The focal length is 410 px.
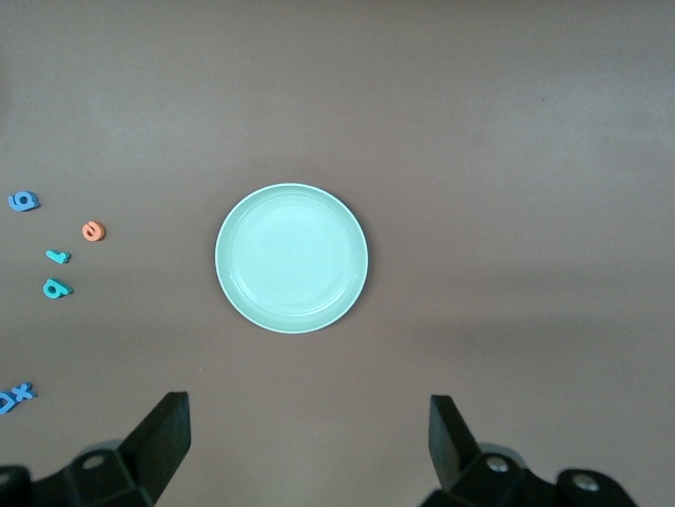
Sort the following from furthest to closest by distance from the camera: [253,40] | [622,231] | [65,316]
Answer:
[65,316], [622,231], [253,40]

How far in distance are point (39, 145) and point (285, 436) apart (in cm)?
52.6

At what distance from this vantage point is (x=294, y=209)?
21.20 inches

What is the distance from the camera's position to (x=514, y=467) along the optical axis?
103 mm

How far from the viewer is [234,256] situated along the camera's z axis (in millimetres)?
546

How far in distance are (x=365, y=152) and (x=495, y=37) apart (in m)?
0.212

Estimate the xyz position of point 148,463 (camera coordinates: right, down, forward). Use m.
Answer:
(-0.056, 0.060, 0.117)

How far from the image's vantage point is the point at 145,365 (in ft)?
1.933

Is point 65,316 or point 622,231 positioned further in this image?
point 65,316

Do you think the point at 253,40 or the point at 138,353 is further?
the point at 138,353

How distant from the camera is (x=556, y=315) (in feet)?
1.843

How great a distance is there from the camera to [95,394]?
59.9 cm

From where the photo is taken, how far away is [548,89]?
511mm

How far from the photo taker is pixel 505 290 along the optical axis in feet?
1.828

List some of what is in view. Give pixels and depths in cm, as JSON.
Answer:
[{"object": "green plate", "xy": [291, 259], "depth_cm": 55.1}]

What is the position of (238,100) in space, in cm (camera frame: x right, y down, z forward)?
(-13.0, -19.7, 52.1)

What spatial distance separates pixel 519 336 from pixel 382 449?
25.9 centimetres

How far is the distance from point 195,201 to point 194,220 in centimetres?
2.6
